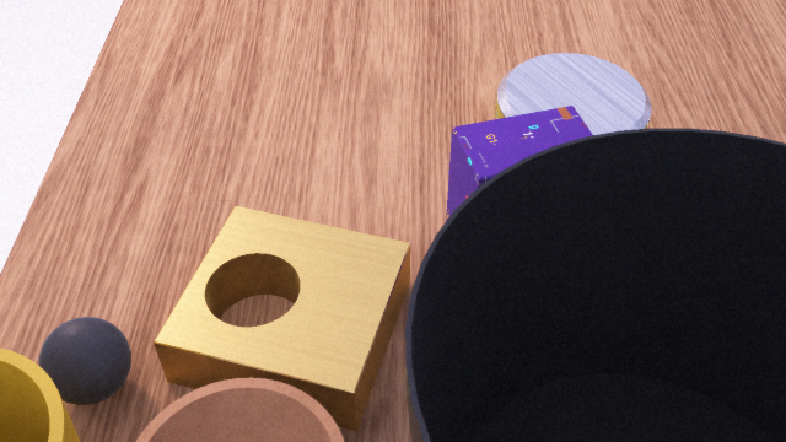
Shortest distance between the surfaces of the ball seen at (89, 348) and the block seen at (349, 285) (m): 0.013 m
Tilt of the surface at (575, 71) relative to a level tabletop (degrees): 0 degrees
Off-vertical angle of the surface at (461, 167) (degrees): 0 degrees
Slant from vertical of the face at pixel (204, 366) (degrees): 0 degrees
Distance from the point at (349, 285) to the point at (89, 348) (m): 0.112 m
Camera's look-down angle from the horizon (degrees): 46 degrees
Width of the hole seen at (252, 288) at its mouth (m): 0.042 m
